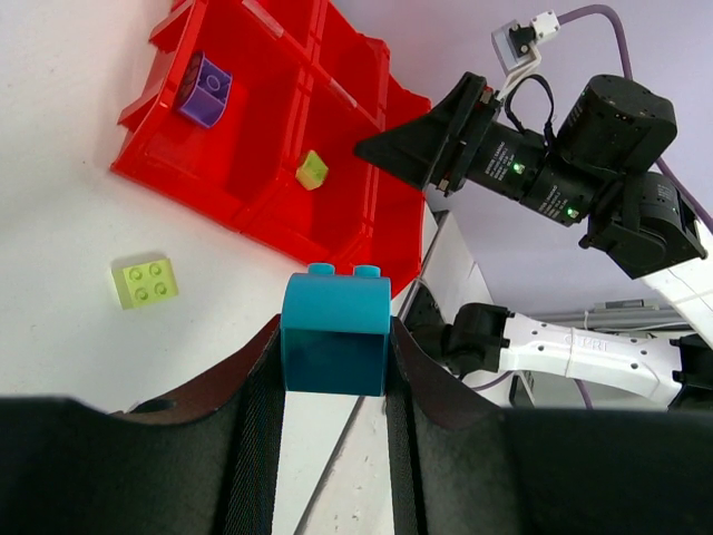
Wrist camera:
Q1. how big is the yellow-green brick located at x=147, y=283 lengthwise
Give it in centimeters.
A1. 4.4 centimeters

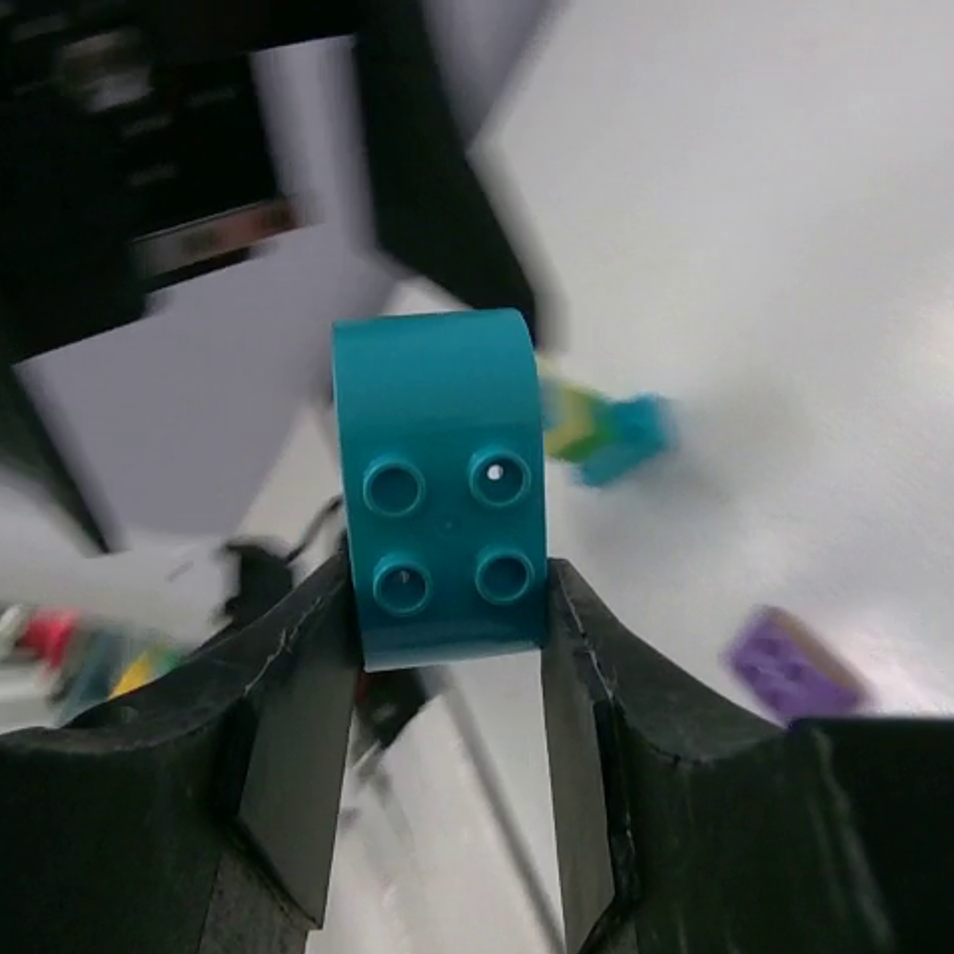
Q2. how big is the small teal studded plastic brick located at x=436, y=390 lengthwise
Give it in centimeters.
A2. 5.7 centimeters

